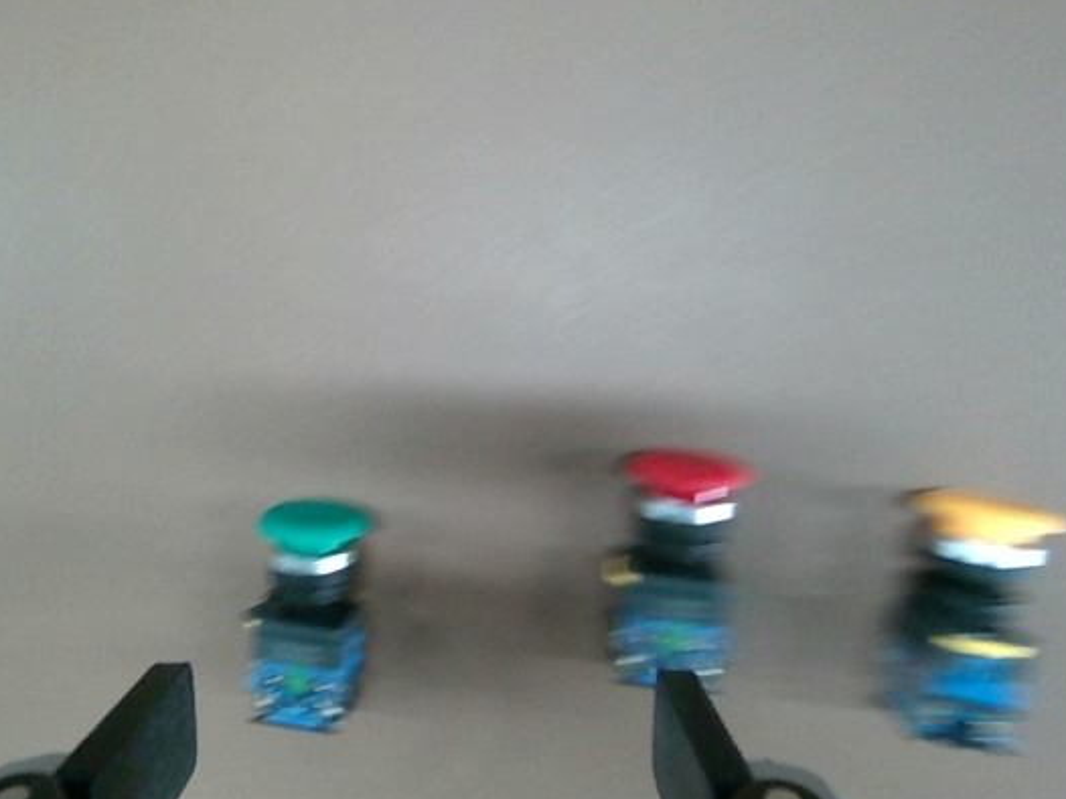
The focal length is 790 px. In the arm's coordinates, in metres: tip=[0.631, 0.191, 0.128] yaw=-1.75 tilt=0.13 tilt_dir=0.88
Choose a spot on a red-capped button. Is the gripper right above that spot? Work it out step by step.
Red-capped button: pixel (681, 562)
Going straight down, the gripper lands at: (493, 542)
Error right in the image ≈ 0.067 m
Error up in the image ≈ -0.001 m
Image right, in the arm's axes = (cos(yaw), sin(yaw)) = (cos(-1.75), sin(-1.75)) = (-0.178, -0.984)
Image up, in the arm's axes = (-sin(yaw), cos(yaw)) = (0.984, -0.178)
Move = error right · image right + error up · image up = 0.067 · (-0.178, -0.984) + (-0.001) · (0.984, -0.178) = (-0.013, -0.066) m
New position = tip + move = (0.631, 0.191) + (-0.013, -0.066) = (0.618, 0.125) m
Distance to move = √((-0.013)² + (-0.066)²) = 0.067 m
Lined up (within 0.02 m)? 0.067 ≥ 0.02, so no
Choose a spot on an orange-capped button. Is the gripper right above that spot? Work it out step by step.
Orange-capped button: pixel (973, 603)
Going straight down, the gripper lands at: (493, 542)
Error right in the image ≈ 0.162 m
Error up in the image ≈ -0.012 m
Image right, in the arm's axes = (cos(yaw), sin(yaw)) = (cos(-1.75), sin(-1.75)) = (-0.178, -0.984)
Image up, in the arm's axes = (-sin(yaw), cos(yaw)) = (0.984, -0.178)
Move = error right · image right + error up · image up = 0.162 · (-0.178, -0.984) + (-0.012) · (0.984, -0.178) = (-0.041, -0.157) m
New position = tip + move = (0.631, 0.191) + (-0.041, -0.157) = (0.590, 0.034) m
Distance to move = √((-0.041)² + (-0.157)²) = 0.162 m
Lined up (within 0.02 m)? 0.162 ≥ 0.02, so no
